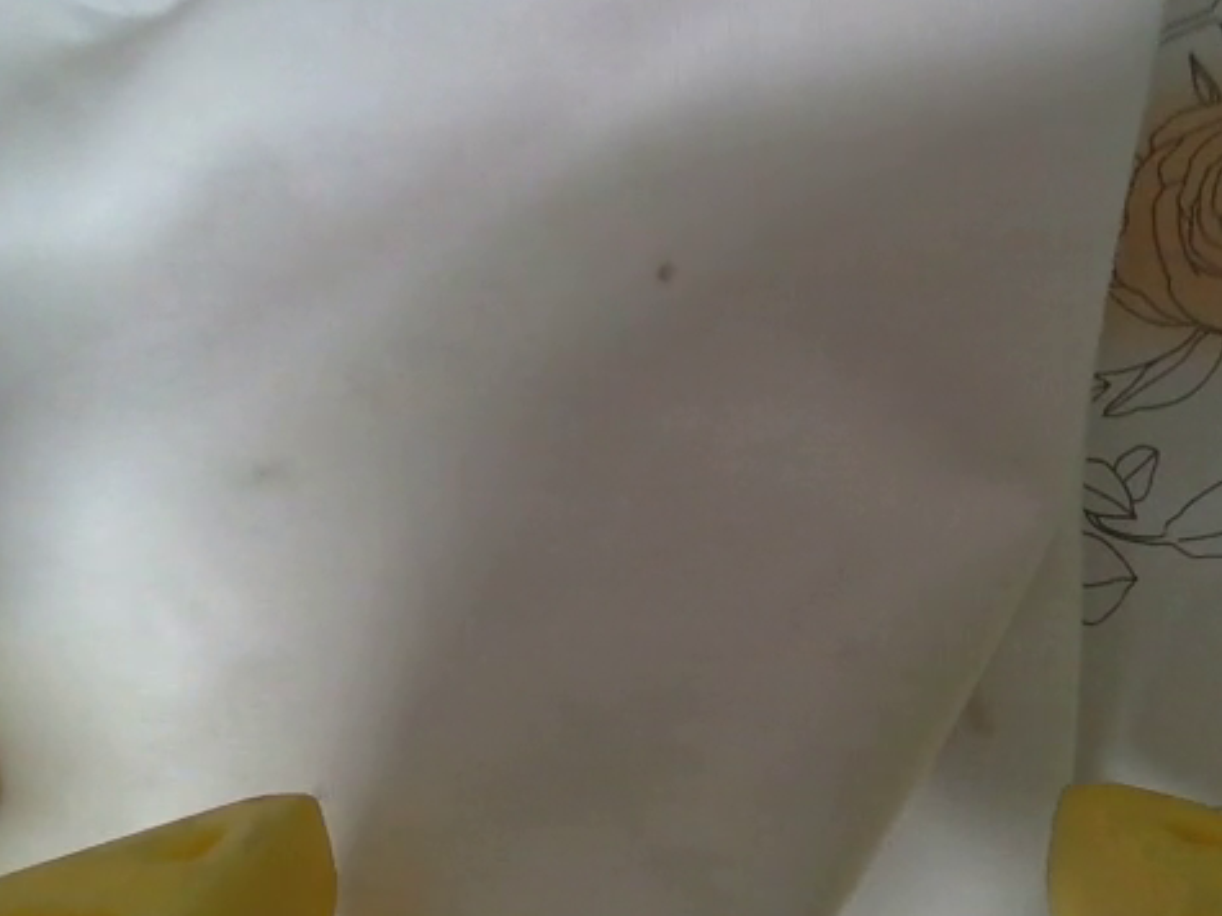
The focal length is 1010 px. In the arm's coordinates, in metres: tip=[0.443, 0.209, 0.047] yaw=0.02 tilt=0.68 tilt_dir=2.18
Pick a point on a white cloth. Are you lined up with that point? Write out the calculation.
White cloth: pixel (353, 235)
Where the gripper would land if lowered vertically: (733, 811)
Gap right in the picture ≈ -0.042 m
Gap up in the picture ≈ 0.064 m
Picture right, in the arm's axes = (cos(yaw), sin(yaw)) = (cos(0.02), sin(0.02)) = (1.000, 0.020)
Picture up, in the arm's axes = (-sin(yaw), cos(yaw)) = (-0.020, 1.000)
Move = gap right × picture right + gap up × picture up = -0.042 × (1.000, 0.020) + 0.064 × (-0.020, 1.000) = (-0.043, 0.063) m
Goal = tip + move = (0.443, 0.209) + (-0.043, 0.063) = (0.400, 0.272) m
Length of the move = √((-0.043)² + 0.063²) = 0.076 m
Lined up (within 0.02 m)? 0.076 ≥ 0.02, so no
